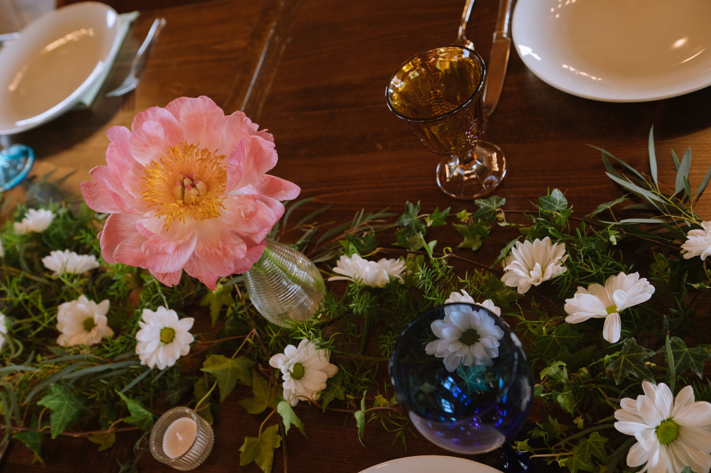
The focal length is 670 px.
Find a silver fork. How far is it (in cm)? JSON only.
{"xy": [138, 60], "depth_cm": 91.1}
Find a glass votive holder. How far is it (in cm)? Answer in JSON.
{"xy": [183, 442], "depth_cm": 54.8}
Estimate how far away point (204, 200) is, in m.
0.45
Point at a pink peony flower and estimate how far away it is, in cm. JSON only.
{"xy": [188, 192], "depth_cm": 45.1}
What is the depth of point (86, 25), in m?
0.96
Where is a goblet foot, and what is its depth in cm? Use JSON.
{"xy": [472, 172], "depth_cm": 60.0}
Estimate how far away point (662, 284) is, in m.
0.49
